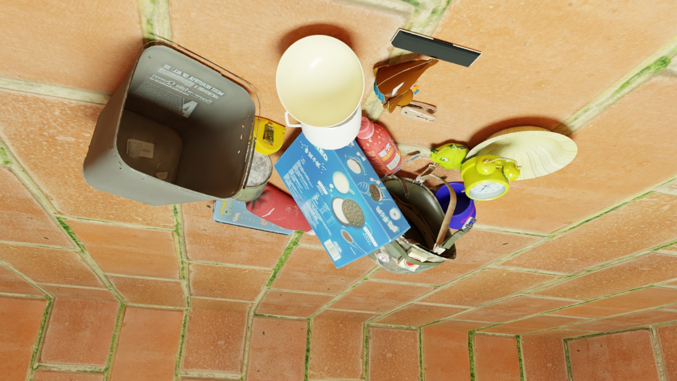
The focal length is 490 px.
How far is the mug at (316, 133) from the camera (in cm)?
73.2
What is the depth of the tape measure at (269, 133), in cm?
83.5
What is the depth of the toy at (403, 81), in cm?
69.7
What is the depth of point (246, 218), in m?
1.156
